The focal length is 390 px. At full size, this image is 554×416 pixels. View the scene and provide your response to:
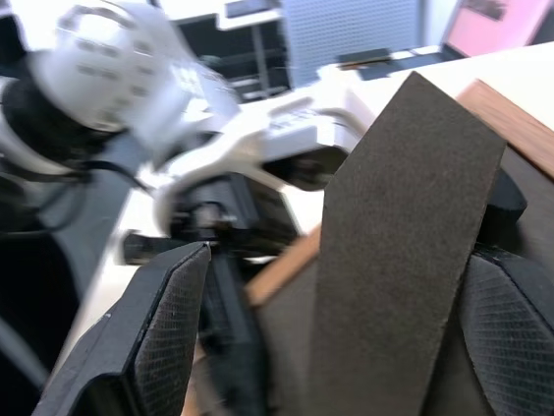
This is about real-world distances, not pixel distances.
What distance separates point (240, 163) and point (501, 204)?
0.337ft

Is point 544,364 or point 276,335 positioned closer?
point 544,364

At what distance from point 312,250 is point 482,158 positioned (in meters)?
0.07

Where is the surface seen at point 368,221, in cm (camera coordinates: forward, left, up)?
(11.1, -2.6, -0.4)

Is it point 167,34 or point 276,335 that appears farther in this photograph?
point 167,34

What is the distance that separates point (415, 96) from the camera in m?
0.10

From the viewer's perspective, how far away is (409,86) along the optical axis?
9.7 cm

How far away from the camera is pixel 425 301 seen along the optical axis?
91 millimetres

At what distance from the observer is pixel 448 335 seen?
9.2cm

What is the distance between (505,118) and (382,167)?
0.04 meters

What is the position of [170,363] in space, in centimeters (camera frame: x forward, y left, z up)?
(7.1, 2.0, -2.9)

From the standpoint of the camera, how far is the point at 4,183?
0.849ft

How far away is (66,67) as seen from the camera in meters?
0.21

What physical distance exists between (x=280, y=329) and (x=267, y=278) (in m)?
0.02

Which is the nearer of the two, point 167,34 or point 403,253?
point 403,253

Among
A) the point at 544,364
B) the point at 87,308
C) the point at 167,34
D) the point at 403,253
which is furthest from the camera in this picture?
the point at 87,308

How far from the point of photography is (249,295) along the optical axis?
143 millimetres

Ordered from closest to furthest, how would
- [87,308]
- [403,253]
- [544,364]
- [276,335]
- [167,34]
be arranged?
[544,364], [403,253], [276,335], [167,34], [87,308]

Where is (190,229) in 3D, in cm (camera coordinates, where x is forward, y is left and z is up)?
(16.3, 3.6, -0.9)

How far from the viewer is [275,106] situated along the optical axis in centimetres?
15.8

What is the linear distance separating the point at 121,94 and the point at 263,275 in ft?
0.43

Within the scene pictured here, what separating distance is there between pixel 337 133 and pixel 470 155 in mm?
64

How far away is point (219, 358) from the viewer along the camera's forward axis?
129 mm
